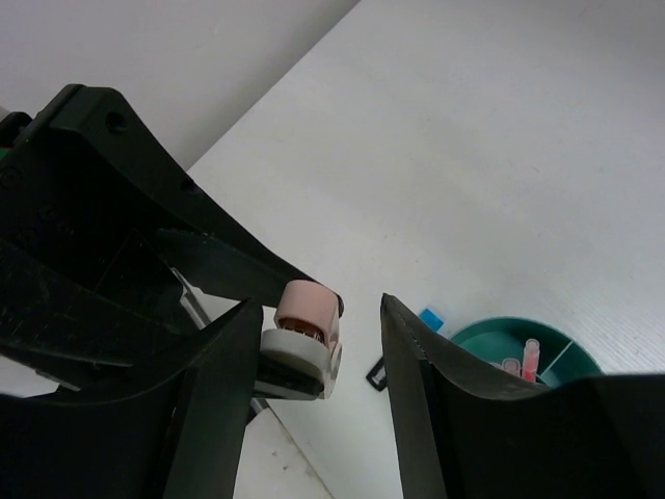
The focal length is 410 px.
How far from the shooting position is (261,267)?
16.2 cm

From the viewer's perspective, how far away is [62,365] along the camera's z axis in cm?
13.5

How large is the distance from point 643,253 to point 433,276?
0.212 meters

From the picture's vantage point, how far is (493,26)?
557 mm

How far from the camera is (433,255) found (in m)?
0.485

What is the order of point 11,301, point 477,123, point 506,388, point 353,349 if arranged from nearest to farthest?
point 506,388 < point 11,301 < point 353,349 < point 477,123

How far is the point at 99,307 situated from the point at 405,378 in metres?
0.092

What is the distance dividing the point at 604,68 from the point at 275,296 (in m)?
0.526

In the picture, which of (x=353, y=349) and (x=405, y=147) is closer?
(x=353, y=349)

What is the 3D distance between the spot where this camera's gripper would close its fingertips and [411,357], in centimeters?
6.4

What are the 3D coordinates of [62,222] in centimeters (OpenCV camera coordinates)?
(-8.8, -1.0, 13.2)

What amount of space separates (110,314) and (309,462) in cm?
40.0

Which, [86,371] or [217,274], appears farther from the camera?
[217,274]

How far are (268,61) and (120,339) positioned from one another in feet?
2.064

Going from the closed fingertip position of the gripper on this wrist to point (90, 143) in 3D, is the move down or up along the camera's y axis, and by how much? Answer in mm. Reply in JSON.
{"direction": "up", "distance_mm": 52}

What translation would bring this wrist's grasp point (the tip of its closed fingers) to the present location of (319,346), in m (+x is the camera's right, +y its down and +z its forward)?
(0.000, 0.016, 0.003)

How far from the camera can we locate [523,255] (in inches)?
17.81

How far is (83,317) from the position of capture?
0.118 meters

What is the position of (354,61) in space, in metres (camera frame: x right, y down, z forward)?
(0.031, -0.287, 0.615)

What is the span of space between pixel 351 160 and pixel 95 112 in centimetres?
45.5

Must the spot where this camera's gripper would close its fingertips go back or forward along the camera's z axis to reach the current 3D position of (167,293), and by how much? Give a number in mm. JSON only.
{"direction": "forward", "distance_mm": 38}

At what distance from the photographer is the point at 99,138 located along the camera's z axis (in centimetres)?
12.7

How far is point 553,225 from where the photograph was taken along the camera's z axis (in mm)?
452

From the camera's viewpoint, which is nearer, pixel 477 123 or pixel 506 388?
pixel 506 388

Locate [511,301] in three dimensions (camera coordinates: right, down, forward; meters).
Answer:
(0.192, 0.054, 0.442)

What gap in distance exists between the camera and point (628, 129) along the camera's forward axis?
458mm

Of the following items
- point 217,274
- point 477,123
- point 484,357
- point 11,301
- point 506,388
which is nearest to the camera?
point 506,388
